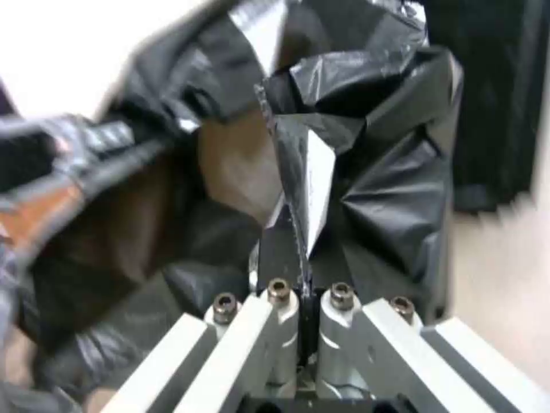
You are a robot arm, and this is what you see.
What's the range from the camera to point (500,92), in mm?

Approximately 322 mm.

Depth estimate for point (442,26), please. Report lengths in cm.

About 32.3 cm.

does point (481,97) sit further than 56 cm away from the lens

Nope

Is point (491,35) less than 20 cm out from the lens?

Nope

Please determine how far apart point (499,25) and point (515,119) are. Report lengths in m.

They're about 0.084 m apart.

